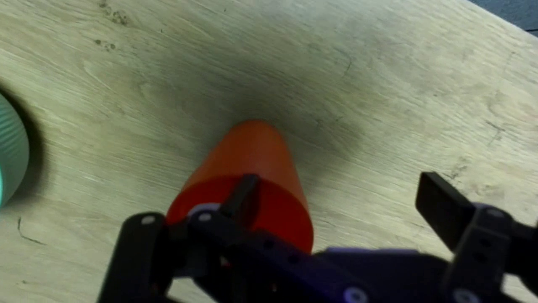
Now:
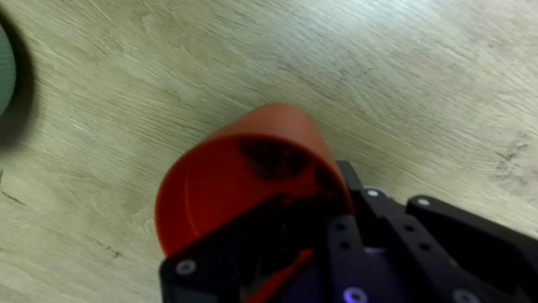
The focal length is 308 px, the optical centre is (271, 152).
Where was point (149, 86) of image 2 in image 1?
[152, 140]
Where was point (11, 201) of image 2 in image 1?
[31, 243]
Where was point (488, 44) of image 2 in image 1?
[433, 94]
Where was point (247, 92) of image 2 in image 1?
hidden
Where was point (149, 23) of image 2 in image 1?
[147, 90]
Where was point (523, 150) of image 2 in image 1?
[463, 170]
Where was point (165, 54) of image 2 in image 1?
[164, 115]
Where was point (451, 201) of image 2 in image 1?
[411, 212]
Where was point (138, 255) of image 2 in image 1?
hidden
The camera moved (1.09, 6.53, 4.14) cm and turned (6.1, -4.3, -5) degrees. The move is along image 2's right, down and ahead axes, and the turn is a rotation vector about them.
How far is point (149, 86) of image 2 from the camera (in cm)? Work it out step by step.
In image 1: (152, 140)
Lens distortion: small
Without the rotation = (152, 140) rotated by (-6.1, 4.3, 5) degrees = (178, 164)
Parallax in y = 164 - 86 = 78 px
Pixels from centre = 164 - 152 = 12 px
Depth = (focal length · move down - pixels from centre · move ahead) / parallax = (308 · 6.53 - 12 · 4.14) / 78 = (2011.24 - 49.68) / 78 = 1961.56 / 78 = 25.1 cm
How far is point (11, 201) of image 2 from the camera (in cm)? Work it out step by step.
In image 1: (31, 243)
Lens distortion: small
Without the rotation = (31, 243) rotated by (-6.1, 4.3, 5) degrees = (51, 254)
Parallax in y = 254 - 201 = 53 px
Pixels from centre = 254 - 152 = 102 px
Depth = (focal length · move down - pixels from centre · move ahead) / parallax = (308 · 6.53 - 102 · 4.14) / 53 = (2011.24 - 422.28) / 53 = 1588.96 / 53 = 30.0 cm
